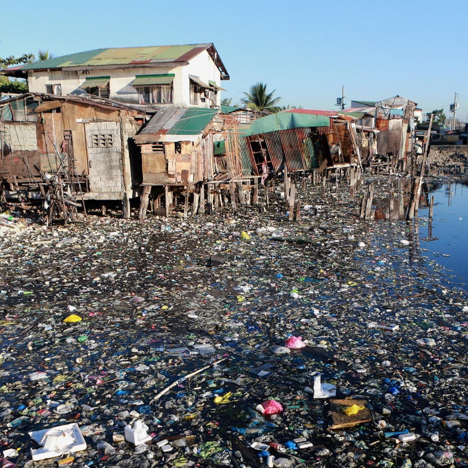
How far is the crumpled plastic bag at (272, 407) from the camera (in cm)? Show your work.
Edges: (262, 407), (283, 407)
Actual span ≈ 20.0 cm
Span in pixels = 283 - 262 = 21 px
Focal length ≈ 470 px
Distance from the camera = focal length × actual span / span in pixels = 470 × 20.0 / 21 = 447.6 cm
